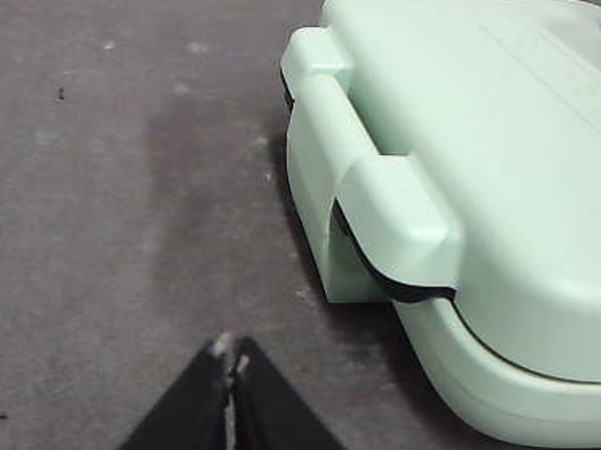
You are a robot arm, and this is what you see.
Relative to the camera, pixel 451,313 sits at a depth of 23.6 centimeters.
Depth-wise, of pixel 221,21 and pixel 438,263, the nearer is pixel 438,263.
The camera's distance to pixel 13,47 is greater than its distance to pixel 114,160 by 9.7 centimeters.
Checking pixel 441,176 against pixel 229,122, the one with less depth is pixel 441,176.
